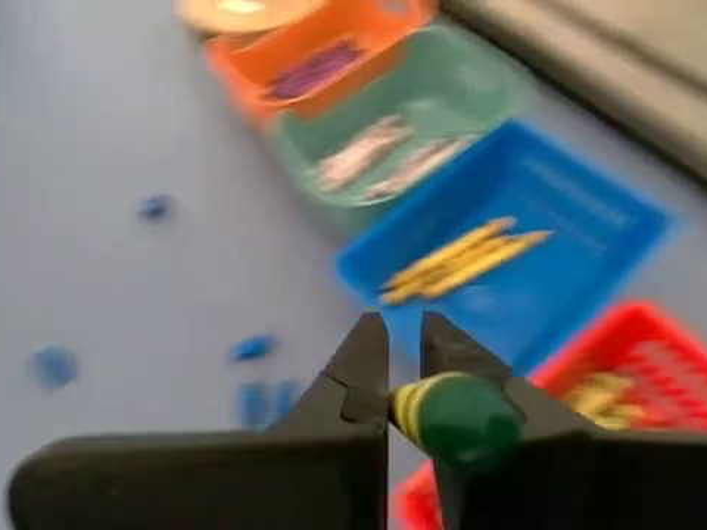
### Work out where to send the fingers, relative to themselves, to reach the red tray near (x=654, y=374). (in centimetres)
right 13.6 cm, down 7.8 cm, forward 10.5 cm

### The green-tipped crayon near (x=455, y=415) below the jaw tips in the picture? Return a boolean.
true

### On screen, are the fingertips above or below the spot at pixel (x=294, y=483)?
above

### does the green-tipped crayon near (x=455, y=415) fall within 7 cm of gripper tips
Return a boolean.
true

